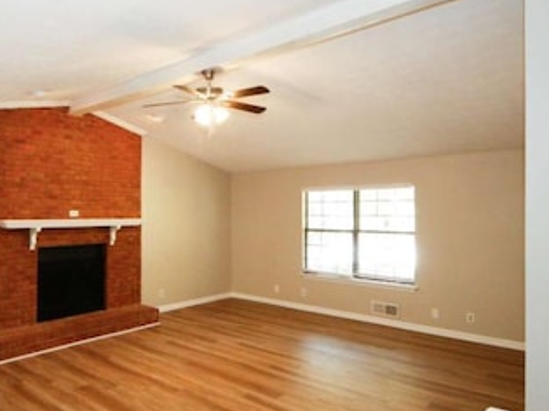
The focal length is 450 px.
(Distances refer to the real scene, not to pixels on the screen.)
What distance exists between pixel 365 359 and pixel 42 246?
389cm

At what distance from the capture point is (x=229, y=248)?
8111mm

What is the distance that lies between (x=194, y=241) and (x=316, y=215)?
79.3 inches

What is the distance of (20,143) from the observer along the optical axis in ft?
15.5

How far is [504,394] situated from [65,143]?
17.1 feet

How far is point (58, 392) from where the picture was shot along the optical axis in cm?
358

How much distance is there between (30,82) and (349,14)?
274 cm

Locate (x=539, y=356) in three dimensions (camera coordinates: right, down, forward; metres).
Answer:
(1.11, 0.66, 2.25)

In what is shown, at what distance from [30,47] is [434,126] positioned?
4.07 metres

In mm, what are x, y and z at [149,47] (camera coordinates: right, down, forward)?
(-904, -1121, 3072)

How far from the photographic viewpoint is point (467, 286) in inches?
240

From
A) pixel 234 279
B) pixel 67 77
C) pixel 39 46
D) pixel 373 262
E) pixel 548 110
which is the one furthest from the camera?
pixel 234 279

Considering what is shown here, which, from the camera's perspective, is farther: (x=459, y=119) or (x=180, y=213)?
(x=180, y=213)

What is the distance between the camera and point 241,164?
24.7ft

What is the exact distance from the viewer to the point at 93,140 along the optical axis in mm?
5607

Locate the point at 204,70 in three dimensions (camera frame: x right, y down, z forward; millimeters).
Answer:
(-566, -1050, 3452)

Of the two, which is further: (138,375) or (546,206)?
(138,375)

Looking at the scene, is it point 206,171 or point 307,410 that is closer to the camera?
point 307,410

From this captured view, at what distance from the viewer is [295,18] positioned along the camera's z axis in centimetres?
284

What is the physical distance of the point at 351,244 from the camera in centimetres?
705

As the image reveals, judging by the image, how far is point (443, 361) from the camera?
5158mm

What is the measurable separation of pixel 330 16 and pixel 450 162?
3.96 metres

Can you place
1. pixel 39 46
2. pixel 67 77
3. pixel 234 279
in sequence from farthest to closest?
pixel 234 279
pixel 67 77
pixel 39 46
